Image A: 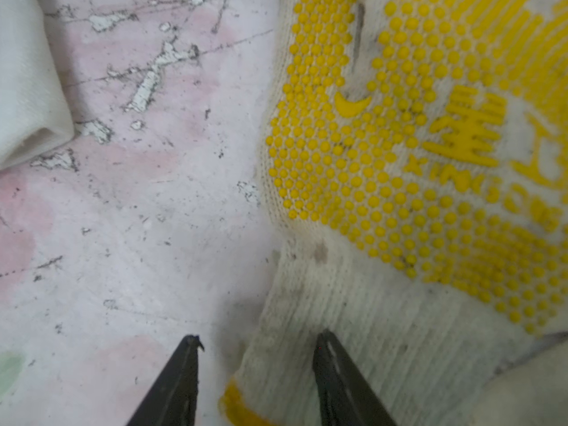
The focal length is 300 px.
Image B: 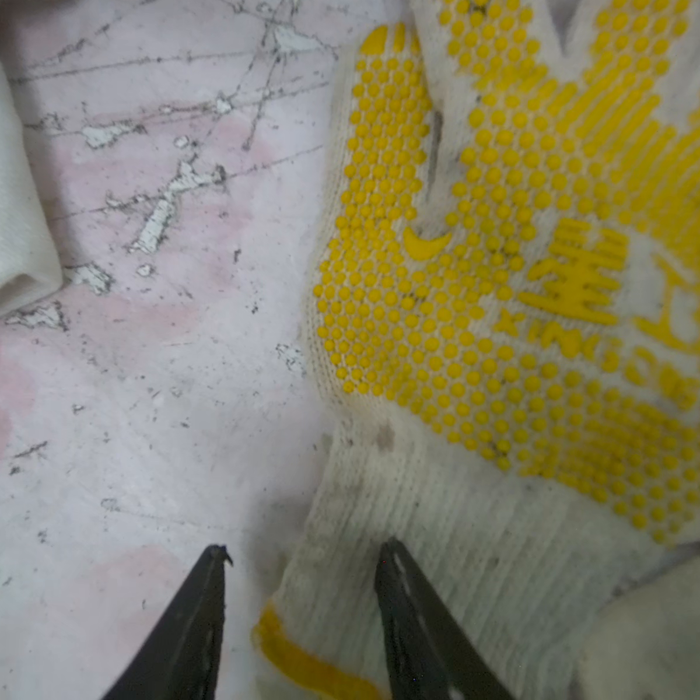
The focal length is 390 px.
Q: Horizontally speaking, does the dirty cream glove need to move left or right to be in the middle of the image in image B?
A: Left
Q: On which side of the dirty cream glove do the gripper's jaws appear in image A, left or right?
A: Left
